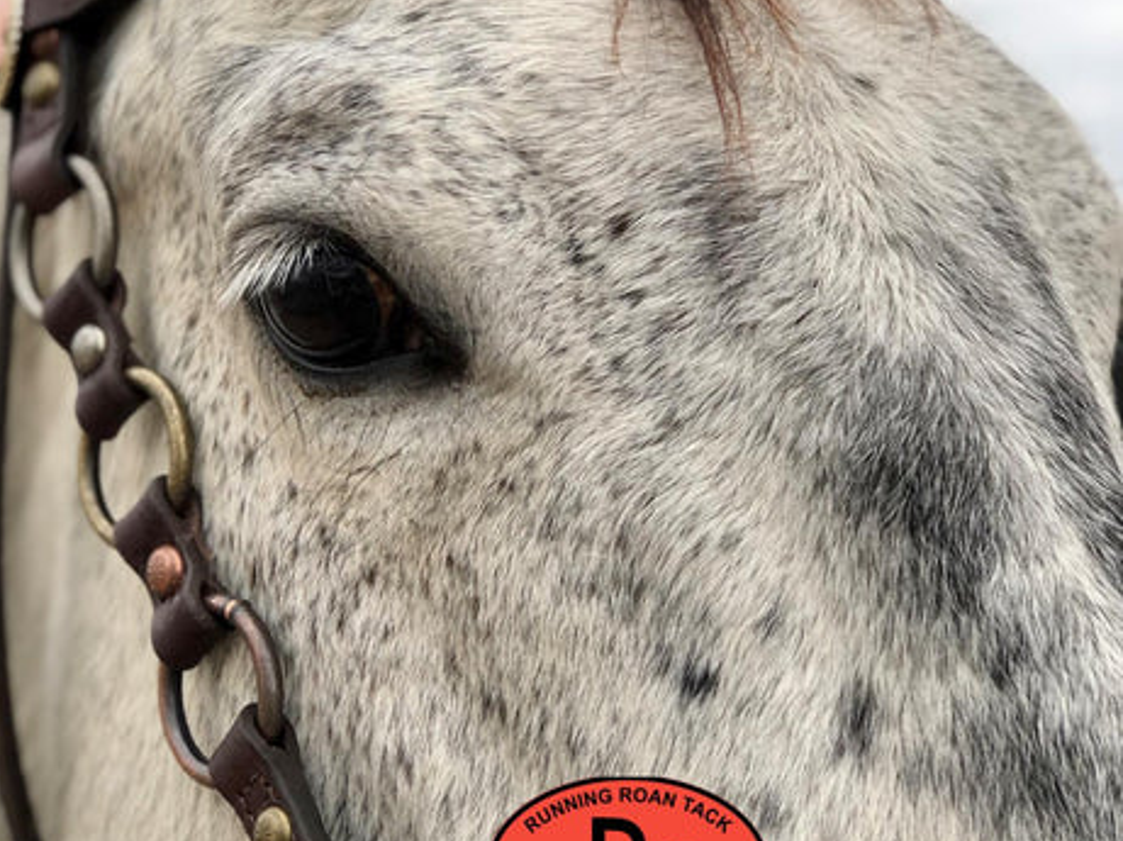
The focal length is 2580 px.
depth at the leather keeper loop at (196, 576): 57.7 centimeters.
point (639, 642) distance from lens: 51.6 centimeters.
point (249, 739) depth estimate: 55.9 centimeters.
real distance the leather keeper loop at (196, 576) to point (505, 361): 9.5 centimeters.
